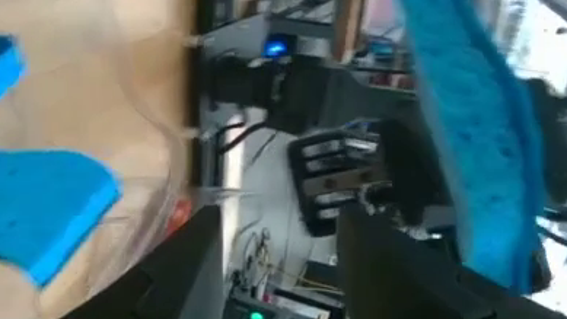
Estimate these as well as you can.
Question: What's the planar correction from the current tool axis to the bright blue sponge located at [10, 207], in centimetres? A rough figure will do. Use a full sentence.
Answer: Move the gripper 11 centimeters to the left and 4 centimeters down.

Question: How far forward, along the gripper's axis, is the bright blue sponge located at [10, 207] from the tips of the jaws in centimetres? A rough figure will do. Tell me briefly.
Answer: Estimated 9 centimeters.

